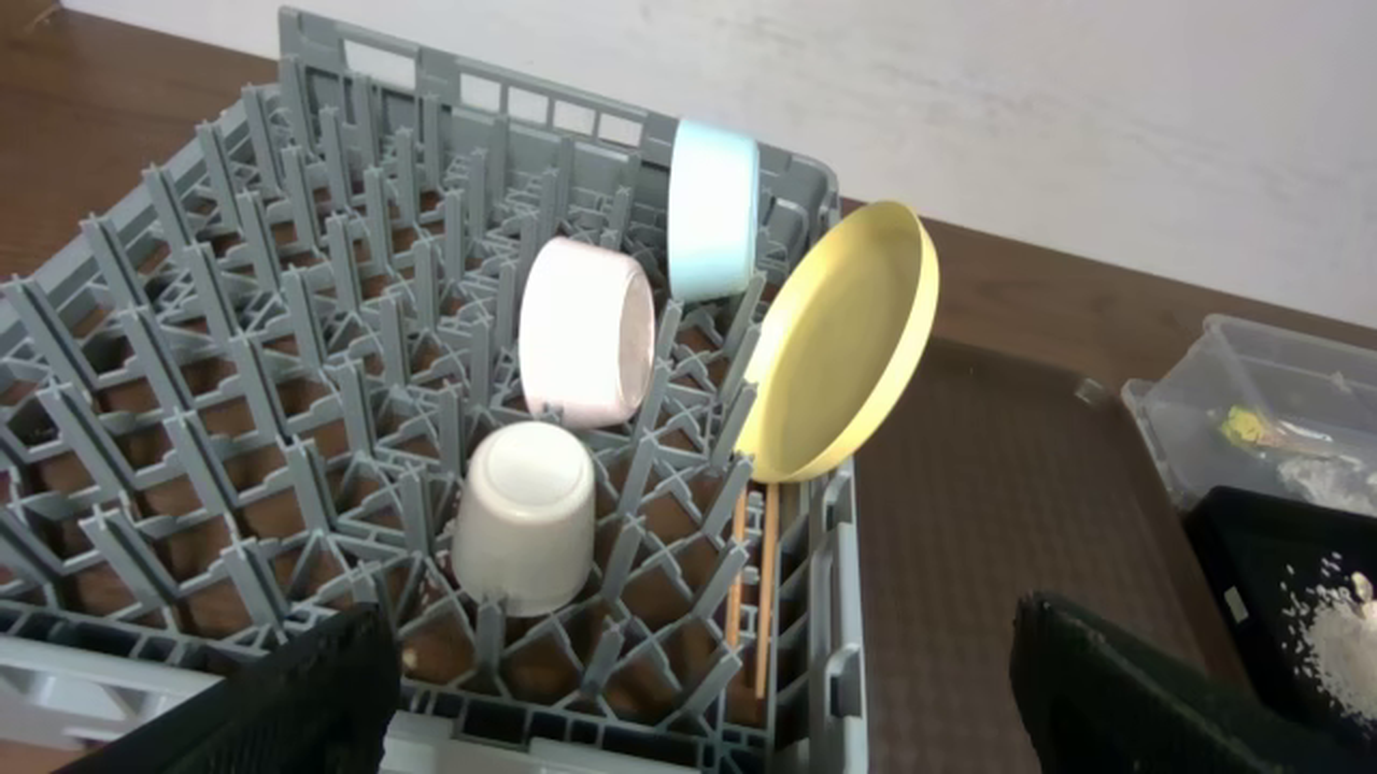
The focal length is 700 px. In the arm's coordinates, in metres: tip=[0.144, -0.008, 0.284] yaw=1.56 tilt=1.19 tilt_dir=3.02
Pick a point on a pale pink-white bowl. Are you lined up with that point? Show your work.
Pale pink-white bowl: pixel (586, 345)
Where the gripper would land if lowered vertically: below the image
Gap right in the image ≈ -0.010 m
Gap up in the image ≈ 0.226 m
Image right, in the arm's axes = (cos(yaw), sin(yaw)) = (cos(1.56), sin(1.56)) = (0.011, 1.000)
Image up, in the arm's axes = (-sin(yaw), cos(yaw)) = (-1.000, 0.011)
Move = gap right × image right + gap up × image up = -0.010 × (0.011, 1.000) + 0.226 × (-1.000, 0.011) = (-0.226, -0.008) m
New position = tip + move = (0.144, -0.008) + (-0.226, -0.008) = (-0.082, -0.016) m
Distance to move = √((-0.226)² + (-0.008)²) = 0.226 m
Lined up (within 0.02 m)? 0.226 ≥ 0.02, so no
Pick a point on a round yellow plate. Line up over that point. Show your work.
Round yellow plate: pixel (848, 321)
Where the gripper would land if lowered vertically: below the image
Gap right in the image ≈ 0.149 m
Gap up in the image ≈ 0.287 m
Image right, in the arm's axes = (cos(yaw), sin(yaw)) = (cos(1.56), sin(1.56)) = (0.011, 1.000)
Image up, in the arm's axes = (-sin(yaw), cos(yaw)) = (-1.000, 0.011)
Move = gap right × image right + gap up × image up = 0.149 × (0.011, 1.000) + 0.287 × (-1.000, 0.011) = (-0.285, 0.152) m
New position = tip + move = (0.144, -0.008) + (-0.285, 0.152) = (-0.141, 0.144) m
Distance to move = √((-0.285)² + 0.152²) = 0.323 m
Lined up before the move (within 0.02 m)? 0.323 ≥ 0.02, so no
